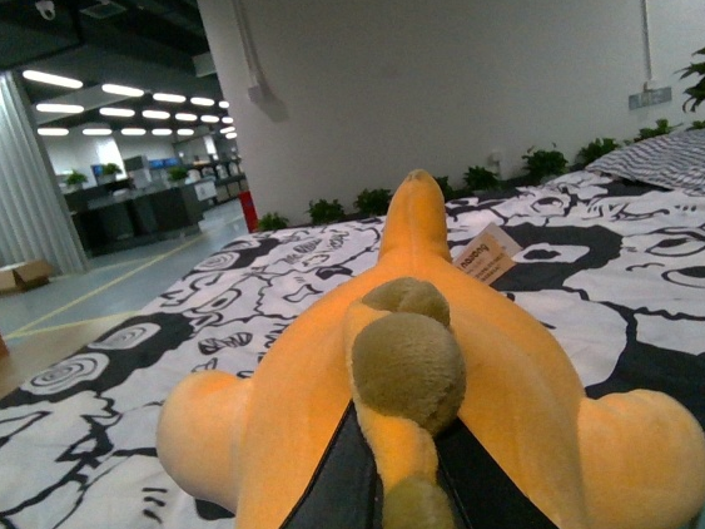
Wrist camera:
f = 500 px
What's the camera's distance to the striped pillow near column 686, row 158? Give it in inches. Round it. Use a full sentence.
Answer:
Looking through the camera, the striped pillow near column 686, row 158 is about 45 in away.
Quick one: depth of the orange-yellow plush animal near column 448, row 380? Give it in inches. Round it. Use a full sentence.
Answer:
Along the camera's viewing axis, the orange-yellow plush animal near column 448, row 380 is 3 in out.
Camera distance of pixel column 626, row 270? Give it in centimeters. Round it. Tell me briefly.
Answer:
Pixel column 626, row 270 sits 65 cm from the camera.
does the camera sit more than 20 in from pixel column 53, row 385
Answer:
Yep
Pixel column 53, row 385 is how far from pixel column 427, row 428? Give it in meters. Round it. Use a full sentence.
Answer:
The estimated distance from pixel column 53, row 385 to pixel column 427, row 428 is 0.76 m.
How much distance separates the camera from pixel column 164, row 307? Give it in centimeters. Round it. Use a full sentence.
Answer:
Pixel column 164, row 307 has a depth from the camera of 103 cm.
